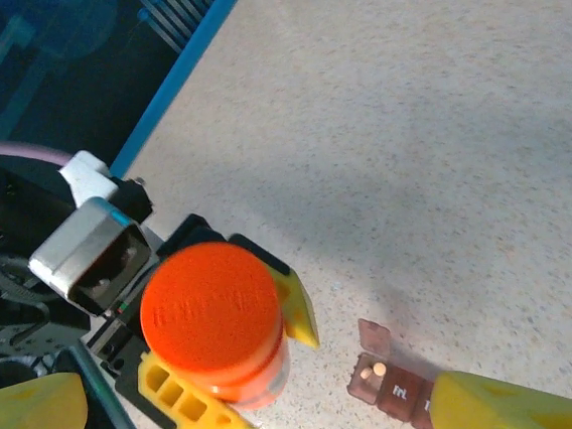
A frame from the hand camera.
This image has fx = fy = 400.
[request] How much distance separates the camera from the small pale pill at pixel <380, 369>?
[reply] approx. 33.4 cm
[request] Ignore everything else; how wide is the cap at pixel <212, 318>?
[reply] approx. 5.2 cm
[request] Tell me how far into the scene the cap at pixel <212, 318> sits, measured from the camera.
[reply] approx. 13.8 cm
